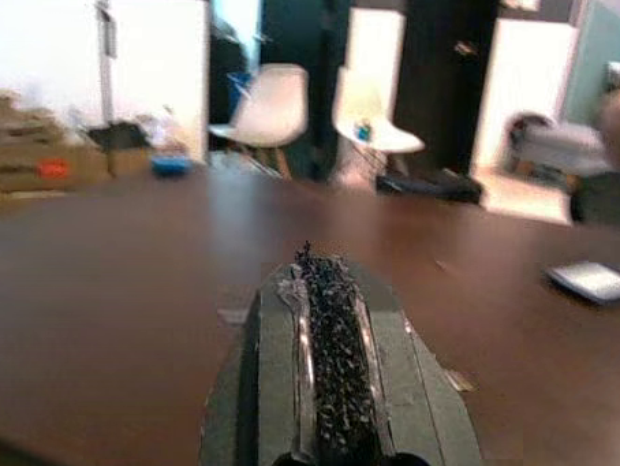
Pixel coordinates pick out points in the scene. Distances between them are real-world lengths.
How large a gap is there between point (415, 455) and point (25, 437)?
1.157 feet

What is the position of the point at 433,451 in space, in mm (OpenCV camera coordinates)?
(15, 26, 69)

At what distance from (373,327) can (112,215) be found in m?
0.749

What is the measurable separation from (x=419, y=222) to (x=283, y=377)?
78.6cm

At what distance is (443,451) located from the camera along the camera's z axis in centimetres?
7.0

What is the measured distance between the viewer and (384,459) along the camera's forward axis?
0.227ft

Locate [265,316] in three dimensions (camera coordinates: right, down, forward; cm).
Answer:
(-0.7, 1.3, 8.5)

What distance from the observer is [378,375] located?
77mm

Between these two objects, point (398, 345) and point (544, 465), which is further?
point (544, 465)

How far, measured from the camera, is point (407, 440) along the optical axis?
2.76 inches

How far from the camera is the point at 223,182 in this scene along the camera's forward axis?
941 millimetres

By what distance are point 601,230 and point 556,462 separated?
591mm

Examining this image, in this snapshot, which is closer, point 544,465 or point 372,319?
point 372,319

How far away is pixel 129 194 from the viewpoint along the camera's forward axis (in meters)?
0.850

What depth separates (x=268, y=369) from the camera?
7.6 cm

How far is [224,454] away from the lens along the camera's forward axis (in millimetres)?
70

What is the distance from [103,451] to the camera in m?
0.341

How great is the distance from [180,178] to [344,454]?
0.916m

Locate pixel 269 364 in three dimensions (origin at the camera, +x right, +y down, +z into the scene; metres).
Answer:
(-0.006, 0.018, 0.076)
